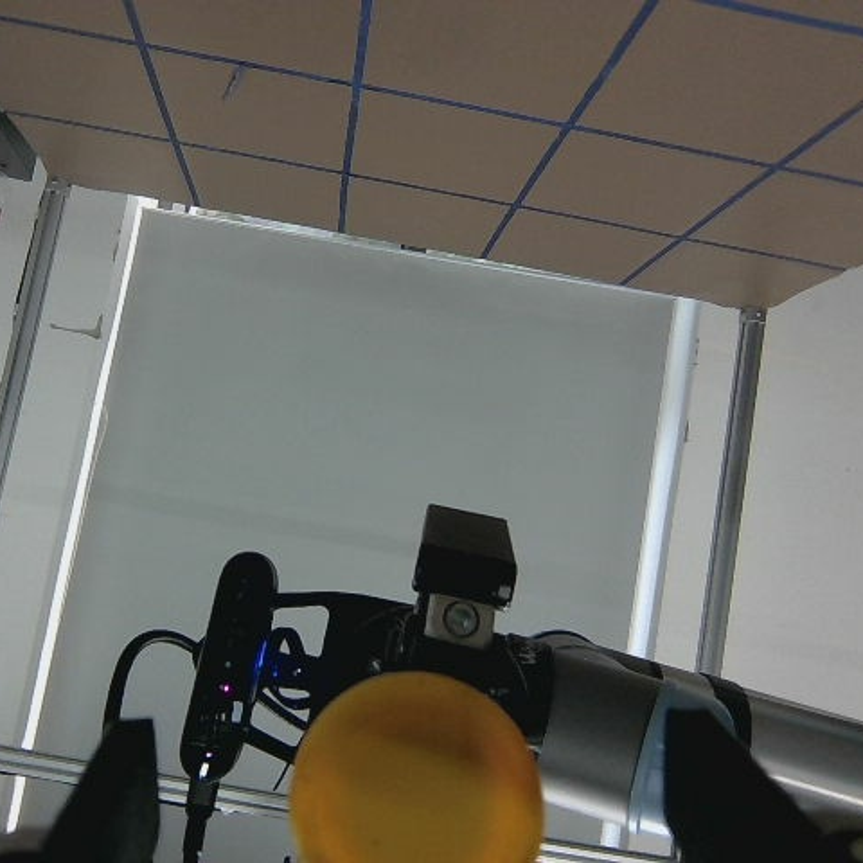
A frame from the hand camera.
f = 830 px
**Question:** How far is the cap from the end of the gripper fingers, in mm?
**Answer:** 24 mm.

